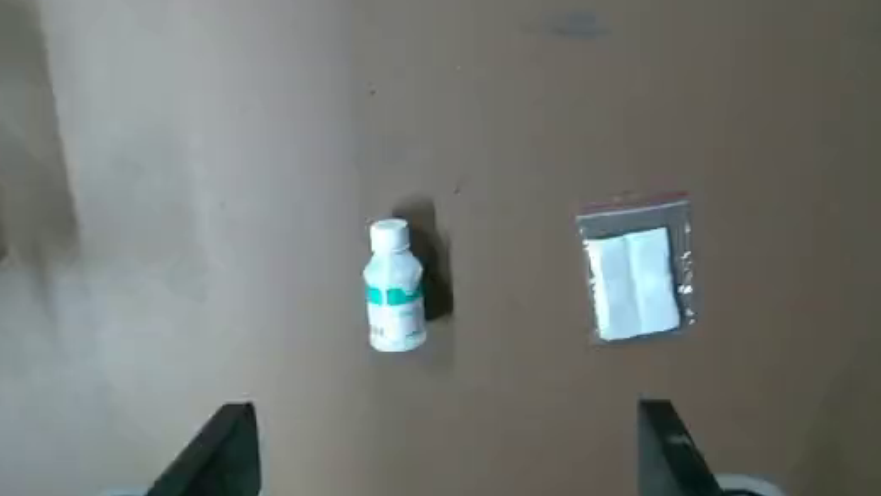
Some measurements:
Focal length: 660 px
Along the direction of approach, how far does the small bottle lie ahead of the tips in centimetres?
34.4

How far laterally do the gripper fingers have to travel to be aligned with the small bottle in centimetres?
6.6 left

